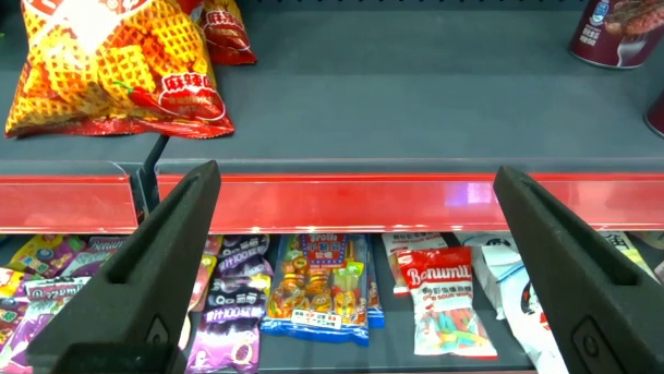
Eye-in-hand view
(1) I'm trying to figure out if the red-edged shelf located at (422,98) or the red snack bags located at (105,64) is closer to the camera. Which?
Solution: the red snack bags
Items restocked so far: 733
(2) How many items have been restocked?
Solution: So far, 733 items have been restocked.
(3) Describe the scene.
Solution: Two dark gripper fingers reach toward grey shelves with red front edges. The upper shelf holds red and orange snack bags at the left and dark red canisters at the right, with an empty stretch between them. Colourful packets of sweets, including purple, blue and red ones, lie on the shelf below.
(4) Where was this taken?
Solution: At store-style snack shelves
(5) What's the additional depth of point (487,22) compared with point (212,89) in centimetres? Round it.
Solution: approximately 16 centimetres
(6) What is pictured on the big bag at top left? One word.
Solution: Chips
